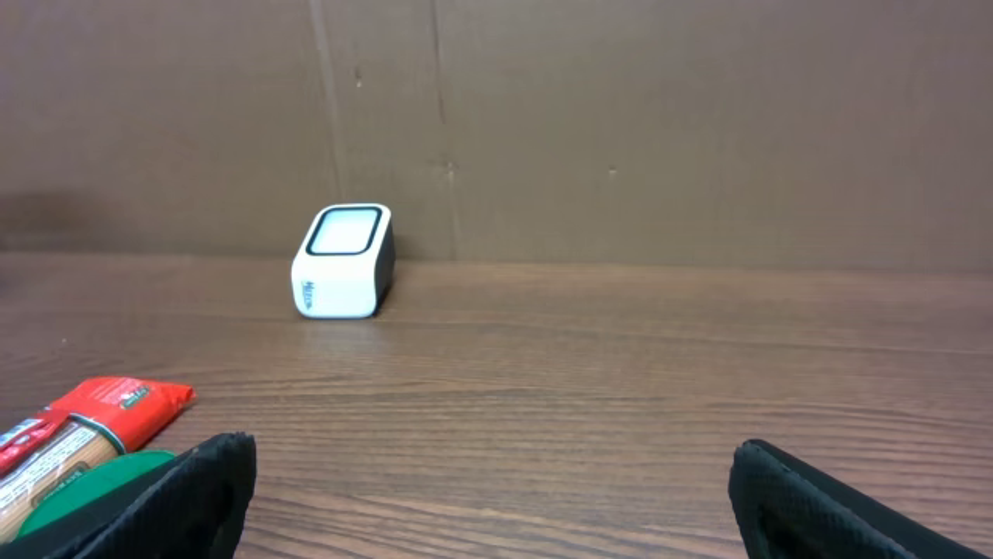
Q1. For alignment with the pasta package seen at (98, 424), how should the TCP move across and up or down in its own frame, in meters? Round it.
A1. 0.27m to the left, then 0.16m down.

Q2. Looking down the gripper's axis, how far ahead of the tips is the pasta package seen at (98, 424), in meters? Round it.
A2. Roughly 0.19m.

